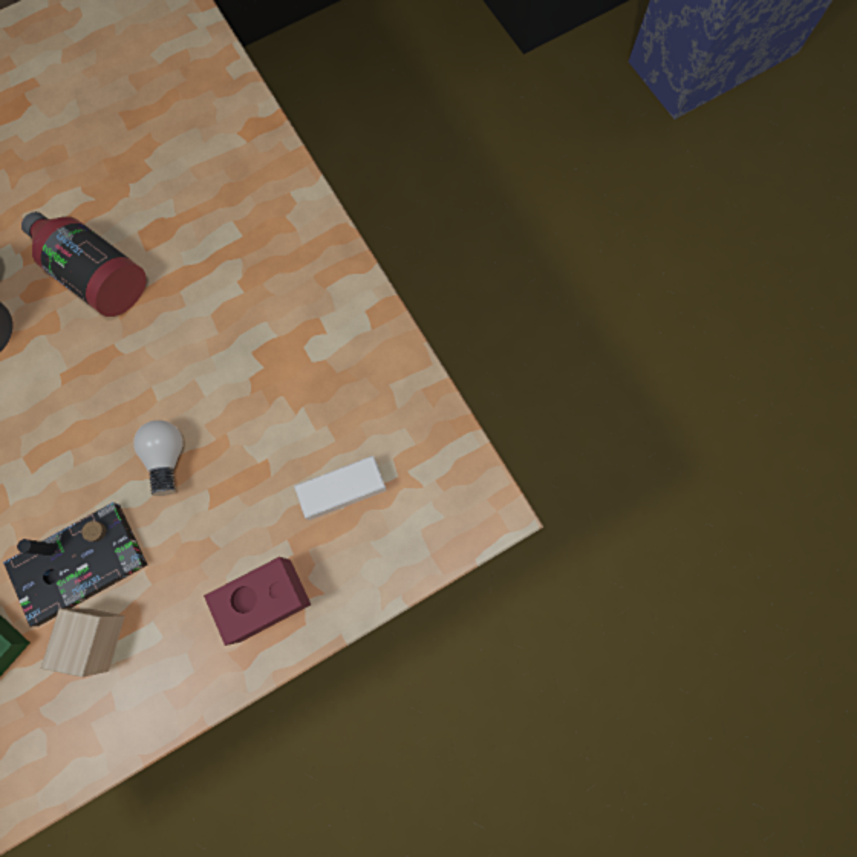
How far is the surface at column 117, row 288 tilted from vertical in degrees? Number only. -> 0
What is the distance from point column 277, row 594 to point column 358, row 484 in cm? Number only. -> 14
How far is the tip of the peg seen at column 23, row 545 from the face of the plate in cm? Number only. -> 5
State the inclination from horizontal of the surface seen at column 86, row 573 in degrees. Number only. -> 0
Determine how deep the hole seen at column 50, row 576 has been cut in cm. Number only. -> 1
